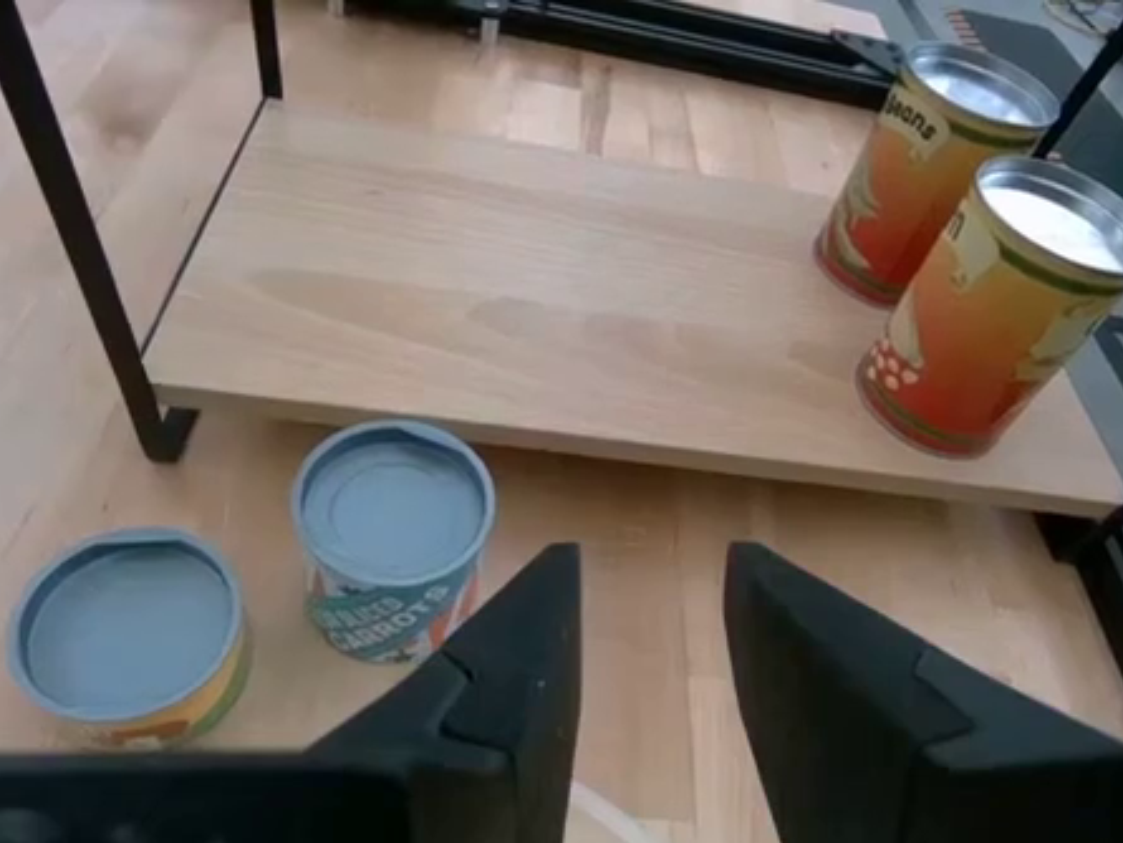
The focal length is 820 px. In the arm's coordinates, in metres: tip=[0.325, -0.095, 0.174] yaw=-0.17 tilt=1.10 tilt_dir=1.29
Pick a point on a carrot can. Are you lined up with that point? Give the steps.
Carrot can: at (1048, 243)
Going straight down, the gripper lands: below the picture
Gap right in the picture ≈ 0.155 m
Gap up in the picture ≈ 0.176 m
Picture right, in the arm's axes = (cos(yaw), sin(yaw)) = (cos(-0.17), sin(-0.17)) = (0.986, -0.169)
Picture up, in the arm's axes = (-sin(yaw), cos(yaw)) = (0.169, 0.986)
Move = gap right × picture right + gap up × picture up = 0.155 × (0.986, -0.169) + 0.176 × (0.169, 0.986) = (0.183, 0.147) m
Target = tip + move = (0.325, -0.095) + (0.183, 0.147) = (0.508, 0.052) m
Length of the move = √(0.183² + 0.147²) = 0.235 m
Lined up (within 0.02 m)? 0.235 ≥ 0.02, so no
